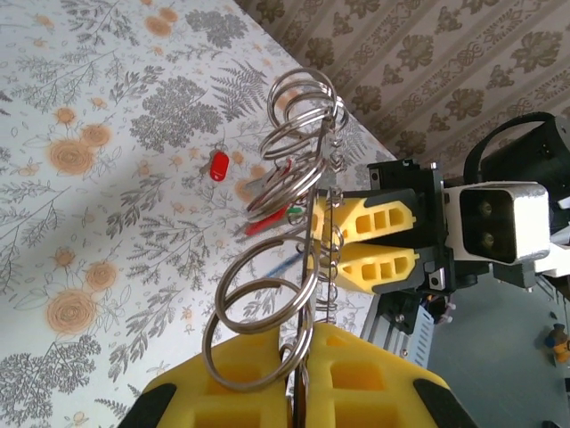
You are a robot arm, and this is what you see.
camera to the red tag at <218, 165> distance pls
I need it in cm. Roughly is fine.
49
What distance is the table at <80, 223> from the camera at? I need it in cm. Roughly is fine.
36
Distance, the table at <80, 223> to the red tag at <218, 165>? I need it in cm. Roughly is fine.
19
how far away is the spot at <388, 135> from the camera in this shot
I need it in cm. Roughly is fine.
79
